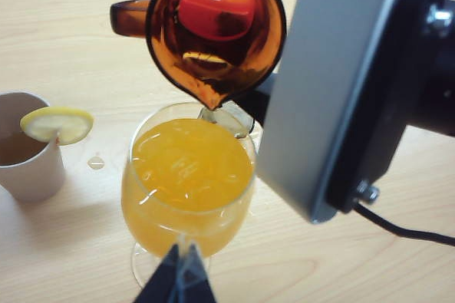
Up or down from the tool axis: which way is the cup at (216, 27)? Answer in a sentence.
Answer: In the gripper's own frame, pointing straight at the cup at (216, 27) requires the gripper to move up.
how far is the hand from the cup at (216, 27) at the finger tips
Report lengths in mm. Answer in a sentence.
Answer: The cup at (216, 27) lies roughly 97 mm from the fingertips.
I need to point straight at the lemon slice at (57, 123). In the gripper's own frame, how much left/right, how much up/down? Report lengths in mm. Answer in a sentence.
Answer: The sideways and vertical offset from the gripper's axis to the lemon slice at (57, 123) is 120 mm left and 60 mm down.
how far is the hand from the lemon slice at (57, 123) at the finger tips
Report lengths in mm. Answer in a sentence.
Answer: The lemon slice at (57, 123) lies roughly 223 mm from the fingertips.
